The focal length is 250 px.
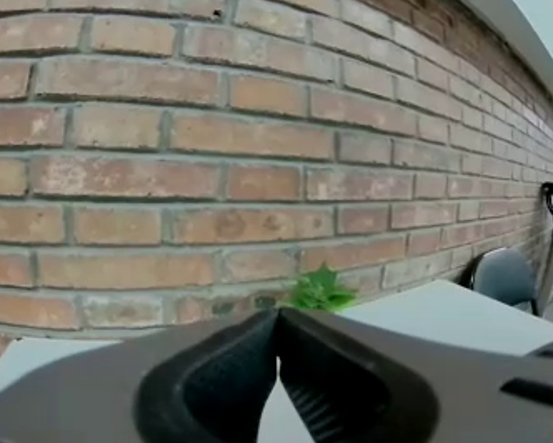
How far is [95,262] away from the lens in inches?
10.52

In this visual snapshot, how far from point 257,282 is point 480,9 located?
0.792 meters

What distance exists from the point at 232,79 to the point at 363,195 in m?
0.265

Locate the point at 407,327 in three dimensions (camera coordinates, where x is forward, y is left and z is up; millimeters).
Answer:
(368, -206, -173)

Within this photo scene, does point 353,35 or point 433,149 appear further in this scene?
point 433,149

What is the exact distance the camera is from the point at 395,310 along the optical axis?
41.5 centimetres

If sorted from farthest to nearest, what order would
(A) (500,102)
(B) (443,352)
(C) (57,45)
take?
(A) (500,102) > (C) (57,45) > (B) (443,352)

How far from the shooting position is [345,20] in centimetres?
31.8

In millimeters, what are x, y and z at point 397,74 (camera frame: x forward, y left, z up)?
(374, -217, 257)

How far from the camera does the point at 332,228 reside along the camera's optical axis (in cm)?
38.2

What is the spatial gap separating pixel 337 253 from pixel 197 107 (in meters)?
0.295

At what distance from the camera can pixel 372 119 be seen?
1.215ft

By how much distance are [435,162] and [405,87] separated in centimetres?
16.5

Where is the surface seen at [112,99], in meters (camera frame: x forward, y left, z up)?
(0.236, 0.189, 0.136)

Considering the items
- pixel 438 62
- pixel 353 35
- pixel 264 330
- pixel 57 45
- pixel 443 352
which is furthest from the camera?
pixel 438 62

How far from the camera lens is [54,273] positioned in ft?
0.819

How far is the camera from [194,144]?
0.927 ft

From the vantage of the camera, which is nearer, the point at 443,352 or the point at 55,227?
the point at 443,352

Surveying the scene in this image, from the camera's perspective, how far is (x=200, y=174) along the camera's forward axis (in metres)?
0.293

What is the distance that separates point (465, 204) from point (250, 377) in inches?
25.13

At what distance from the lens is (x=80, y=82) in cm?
21.7

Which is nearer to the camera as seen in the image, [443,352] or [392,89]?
[443,352]

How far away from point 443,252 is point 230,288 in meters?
0.476
